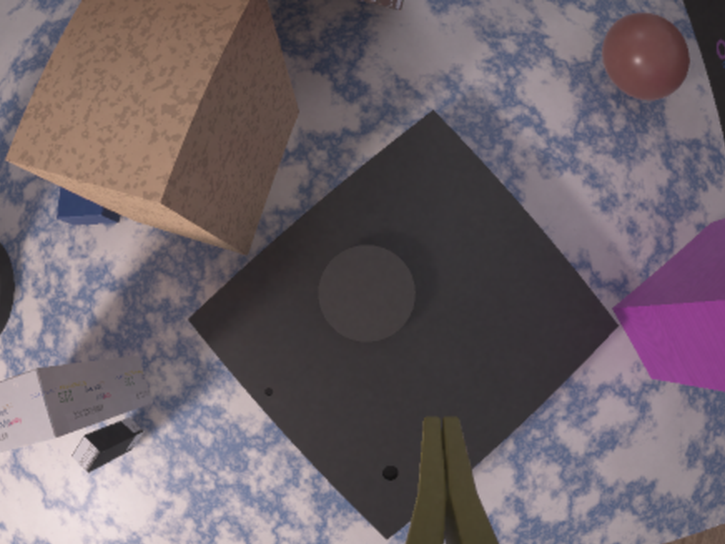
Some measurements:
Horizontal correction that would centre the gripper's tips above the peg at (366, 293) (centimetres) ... 5.2
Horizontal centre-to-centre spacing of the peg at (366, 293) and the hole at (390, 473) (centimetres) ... 10.7
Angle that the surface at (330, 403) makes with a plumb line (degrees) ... 90
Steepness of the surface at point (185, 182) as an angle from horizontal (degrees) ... 90
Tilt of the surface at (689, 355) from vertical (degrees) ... 0
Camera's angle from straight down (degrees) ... 6
